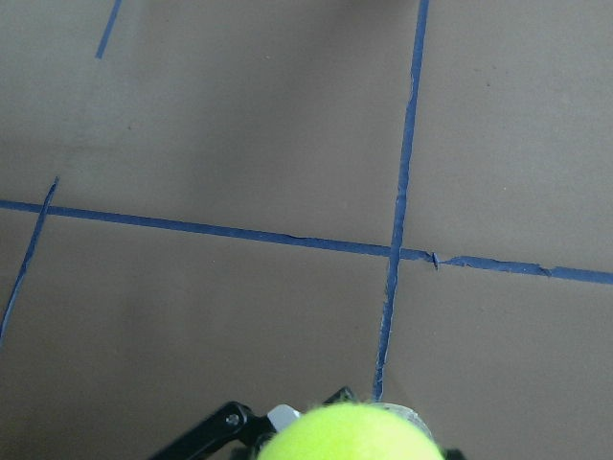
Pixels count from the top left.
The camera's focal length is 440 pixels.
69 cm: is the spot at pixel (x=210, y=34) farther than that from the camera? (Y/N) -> N
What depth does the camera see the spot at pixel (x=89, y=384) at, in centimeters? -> 43.7 cm
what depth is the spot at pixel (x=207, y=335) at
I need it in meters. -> 0.429 m
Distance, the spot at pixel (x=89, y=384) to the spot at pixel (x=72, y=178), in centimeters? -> 23.3 cm
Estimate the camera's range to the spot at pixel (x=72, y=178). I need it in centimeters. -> 51.4 cm
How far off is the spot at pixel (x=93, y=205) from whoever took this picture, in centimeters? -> 49.8 cm
